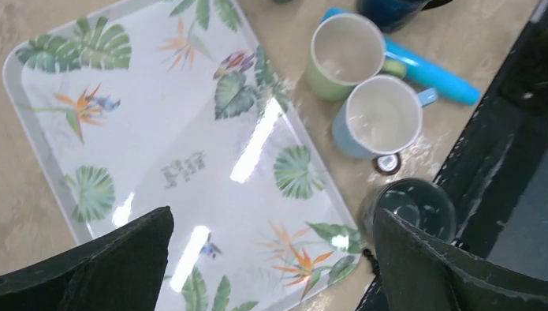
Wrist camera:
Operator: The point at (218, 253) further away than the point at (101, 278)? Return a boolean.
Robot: True
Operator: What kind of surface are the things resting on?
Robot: They are on a beige or tan speckled surface.
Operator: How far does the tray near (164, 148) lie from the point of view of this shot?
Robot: 0.44 metres.
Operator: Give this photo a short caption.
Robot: Leaf-patterned tray beside several mugs
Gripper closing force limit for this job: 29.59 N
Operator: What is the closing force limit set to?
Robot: 29.59 N
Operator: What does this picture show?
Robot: A white tray printed with tropical leaves and flowers lies next to several mugs, with dark gripper fingers at the bottom edge.
